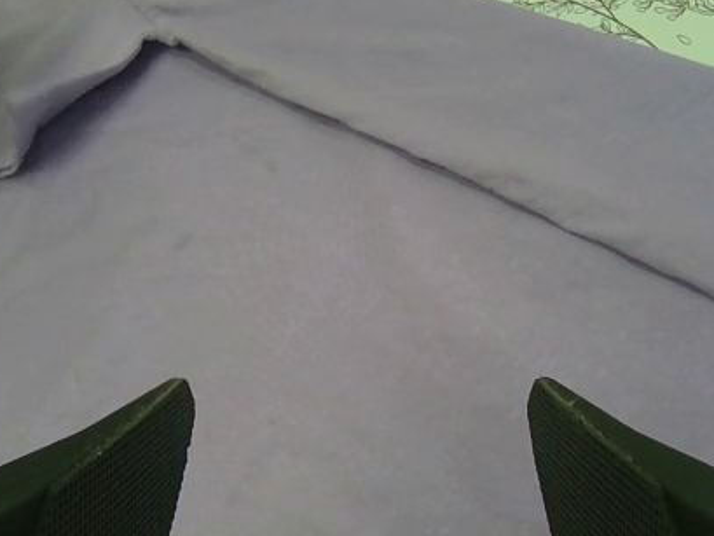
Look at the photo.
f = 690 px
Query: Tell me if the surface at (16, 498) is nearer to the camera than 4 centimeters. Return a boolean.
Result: False
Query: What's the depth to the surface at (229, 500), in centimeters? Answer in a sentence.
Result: From the lens, the surface at (229, 500) is about 28.1 centimeters away.
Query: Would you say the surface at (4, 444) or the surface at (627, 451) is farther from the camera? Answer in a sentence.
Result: Seen from the camera, of the surface at (4, 444) and the surface at (627, 451) the further one is the surface at (4, 444).
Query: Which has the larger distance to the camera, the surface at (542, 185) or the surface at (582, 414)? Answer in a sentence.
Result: From the camera's viewpoint, the farther of the surface at (542, 185) and the surface at (582, 414) is the surface at (542, 185).
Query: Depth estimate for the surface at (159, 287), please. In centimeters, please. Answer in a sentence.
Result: The range from the camera to the surface at (159, 287) is 33.1 centimeters.
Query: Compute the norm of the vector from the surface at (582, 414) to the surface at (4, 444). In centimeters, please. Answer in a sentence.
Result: Measured in 3D, the distance from the surface at (582, 414) to the surface at (4, 444) is 29.8 centimeters.
